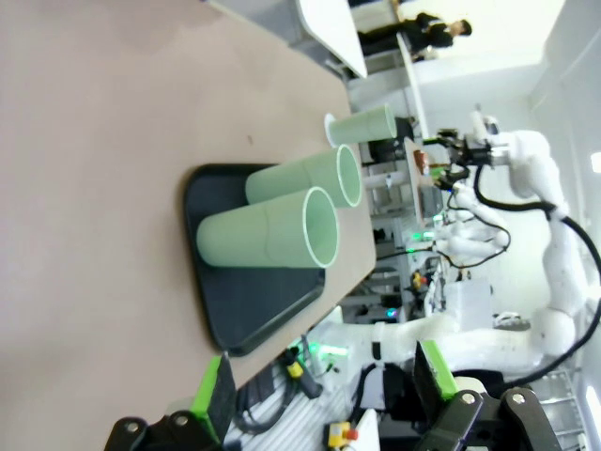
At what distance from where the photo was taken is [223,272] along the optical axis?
45.0cm

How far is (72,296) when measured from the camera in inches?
10.31

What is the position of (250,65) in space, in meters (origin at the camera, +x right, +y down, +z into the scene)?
(-0.090, -0.297, 0.560)

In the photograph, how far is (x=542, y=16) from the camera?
2726 mm

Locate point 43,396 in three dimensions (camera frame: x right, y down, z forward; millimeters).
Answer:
(-225, 145, 212)

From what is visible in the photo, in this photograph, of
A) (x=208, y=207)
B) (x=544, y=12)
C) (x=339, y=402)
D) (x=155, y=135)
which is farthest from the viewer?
(x=544, y=12)

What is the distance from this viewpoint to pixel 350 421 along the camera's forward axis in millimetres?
1117

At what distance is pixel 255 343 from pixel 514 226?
171.25 inches

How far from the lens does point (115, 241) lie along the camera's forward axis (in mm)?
312

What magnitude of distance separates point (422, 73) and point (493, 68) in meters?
0.869

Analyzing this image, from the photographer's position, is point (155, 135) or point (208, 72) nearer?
point (155, 135)

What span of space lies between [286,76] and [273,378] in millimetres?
673

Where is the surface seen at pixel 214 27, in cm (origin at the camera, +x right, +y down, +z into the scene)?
(-14.0, -33.2, 47.8)

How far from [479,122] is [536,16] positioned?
391.6 cm

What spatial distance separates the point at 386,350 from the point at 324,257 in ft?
1.982

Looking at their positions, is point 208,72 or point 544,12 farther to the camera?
point 544,12

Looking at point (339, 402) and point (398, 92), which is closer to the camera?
point (339, 402)

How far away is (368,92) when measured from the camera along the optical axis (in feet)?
11.731

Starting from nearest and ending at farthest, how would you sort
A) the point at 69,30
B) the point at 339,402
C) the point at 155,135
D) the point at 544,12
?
the point at 69,30 < the point at 155,135 < the point at 339,402 < the point at 544,12

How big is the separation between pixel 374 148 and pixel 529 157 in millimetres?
2437

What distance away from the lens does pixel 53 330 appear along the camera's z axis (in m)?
0.238

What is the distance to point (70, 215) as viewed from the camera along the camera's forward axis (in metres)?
0.269

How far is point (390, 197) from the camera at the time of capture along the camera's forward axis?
9.314 ft
